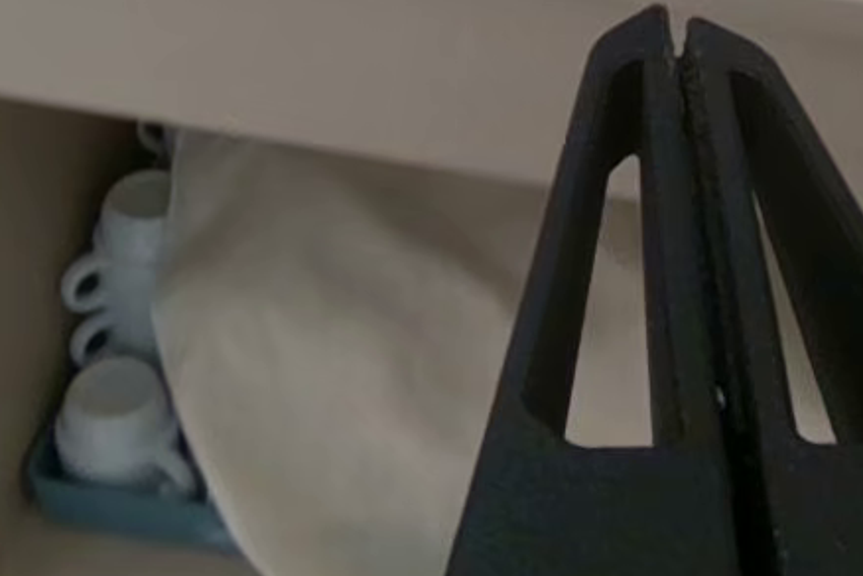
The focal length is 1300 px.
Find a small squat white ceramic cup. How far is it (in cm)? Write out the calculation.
Position in the image: (115, 434)
Edge pixels: (121, 486), (140, 359)
Size in the image = √((140 − 121)² + (486 − 359)²) = 128 px
Physical size ≈ 7.6 cm
Depth = focal length × physical size / size in the image = 1300 × 7.6 / 128 = 77.2 cm
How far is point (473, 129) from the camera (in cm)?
49.3
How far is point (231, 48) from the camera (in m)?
0.483
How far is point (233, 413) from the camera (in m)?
0.736
